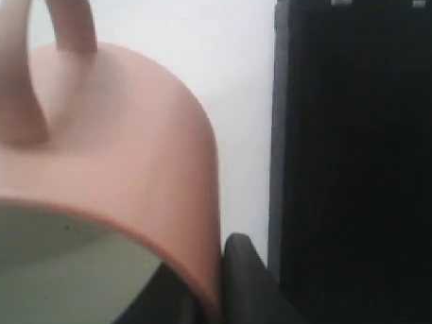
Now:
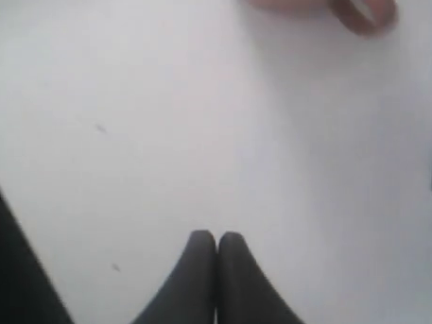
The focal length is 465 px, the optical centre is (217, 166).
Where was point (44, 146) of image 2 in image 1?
out of view
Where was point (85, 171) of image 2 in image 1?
out of view
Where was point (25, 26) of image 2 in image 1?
out of view
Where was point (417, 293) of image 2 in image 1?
out of view
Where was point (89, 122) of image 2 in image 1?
out of view
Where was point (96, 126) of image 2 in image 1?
out of view
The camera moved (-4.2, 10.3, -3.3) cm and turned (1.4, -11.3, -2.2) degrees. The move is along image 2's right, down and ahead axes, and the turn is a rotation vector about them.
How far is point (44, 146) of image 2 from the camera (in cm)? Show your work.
In image 1: out of view, so can't triangulate
Depth ≈ 32.0 cm
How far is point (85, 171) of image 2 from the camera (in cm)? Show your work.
In image 1: out of view, so can't triangulate
Depth ≈ 32.0 cm
